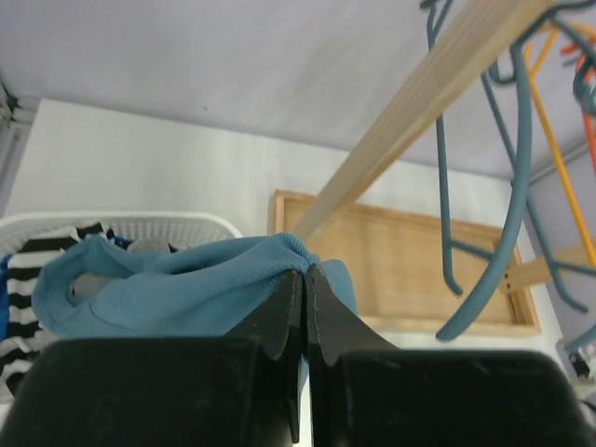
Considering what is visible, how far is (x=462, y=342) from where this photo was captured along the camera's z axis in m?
0.719

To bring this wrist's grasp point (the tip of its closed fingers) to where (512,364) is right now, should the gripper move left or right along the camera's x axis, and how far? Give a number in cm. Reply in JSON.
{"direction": "right", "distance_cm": 1.8}

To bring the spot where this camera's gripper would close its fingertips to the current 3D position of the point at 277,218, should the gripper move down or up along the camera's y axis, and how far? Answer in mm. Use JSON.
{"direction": "up", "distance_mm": 29}

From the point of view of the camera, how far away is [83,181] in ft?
1.989

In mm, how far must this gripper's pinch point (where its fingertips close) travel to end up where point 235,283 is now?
35

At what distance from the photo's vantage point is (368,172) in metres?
0.366

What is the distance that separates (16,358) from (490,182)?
3.374 ft

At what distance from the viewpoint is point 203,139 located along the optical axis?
0.719m

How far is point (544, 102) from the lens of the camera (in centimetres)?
73.5

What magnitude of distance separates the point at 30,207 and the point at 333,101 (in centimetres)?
54.9

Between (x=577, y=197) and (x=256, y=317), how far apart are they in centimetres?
103.3

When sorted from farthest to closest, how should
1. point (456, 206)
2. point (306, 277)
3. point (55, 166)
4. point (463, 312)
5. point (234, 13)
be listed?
point (456, 206) > point (55, 166) > point (234, 13) > point (463, 312) > point (306, 277)

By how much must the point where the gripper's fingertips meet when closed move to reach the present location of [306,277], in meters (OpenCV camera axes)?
(0.000, -0.001, -0.025)

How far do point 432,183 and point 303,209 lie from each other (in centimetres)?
37.1

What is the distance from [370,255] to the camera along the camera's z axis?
0.730m

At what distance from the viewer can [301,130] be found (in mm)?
773

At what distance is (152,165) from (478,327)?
68.0 cm

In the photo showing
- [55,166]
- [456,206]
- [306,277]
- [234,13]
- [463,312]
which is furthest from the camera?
[456,206]

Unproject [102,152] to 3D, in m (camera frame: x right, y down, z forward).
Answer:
(-0.354, -0.127, 0.639)

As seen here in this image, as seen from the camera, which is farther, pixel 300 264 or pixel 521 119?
pixel 521 119

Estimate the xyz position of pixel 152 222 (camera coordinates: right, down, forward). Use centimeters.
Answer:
(-22.2, -0.3, 53.6)

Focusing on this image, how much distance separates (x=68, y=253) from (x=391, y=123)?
0.421 meters

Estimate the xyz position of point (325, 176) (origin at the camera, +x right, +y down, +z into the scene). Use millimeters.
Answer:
(49, -102, 784)

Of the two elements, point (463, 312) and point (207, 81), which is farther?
point (207, 81)

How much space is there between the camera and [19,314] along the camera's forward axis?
0.442 m

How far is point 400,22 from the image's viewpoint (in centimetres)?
56.4

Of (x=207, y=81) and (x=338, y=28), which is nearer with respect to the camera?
(x=338, y=28)
